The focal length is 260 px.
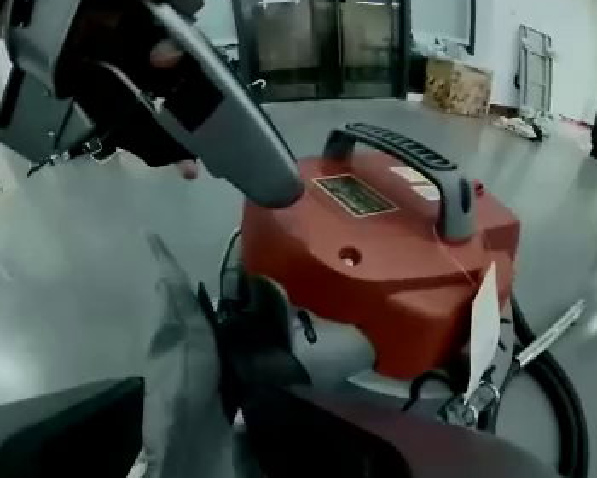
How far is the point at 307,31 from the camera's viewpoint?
213.9cm

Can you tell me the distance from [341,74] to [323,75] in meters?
0.19

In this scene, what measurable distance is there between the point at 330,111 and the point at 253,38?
0.98 meters

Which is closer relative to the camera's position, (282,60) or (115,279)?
(115,279)

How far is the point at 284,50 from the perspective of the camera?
7.231ft

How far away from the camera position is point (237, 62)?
85.33 inches

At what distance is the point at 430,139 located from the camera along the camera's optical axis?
1719 mm

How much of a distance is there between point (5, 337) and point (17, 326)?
5.6 centimetres

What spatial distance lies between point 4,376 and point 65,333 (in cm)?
25.6

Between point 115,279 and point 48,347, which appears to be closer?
point 48,347

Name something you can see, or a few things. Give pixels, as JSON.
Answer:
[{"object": "black fitting", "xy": [260, 321]}]

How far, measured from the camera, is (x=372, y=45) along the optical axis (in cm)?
232.7

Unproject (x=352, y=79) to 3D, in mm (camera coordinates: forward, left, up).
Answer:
(2505, -620, 1572)

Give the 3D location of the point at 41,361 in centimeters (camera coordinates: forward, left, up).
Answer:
(42.6, 68.1, -35.1)

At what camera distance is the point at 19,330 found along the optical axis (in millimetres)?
455

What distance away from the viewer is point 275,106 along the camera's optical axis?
2.35 metres

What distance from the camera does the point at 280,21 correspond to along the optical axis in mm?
2027
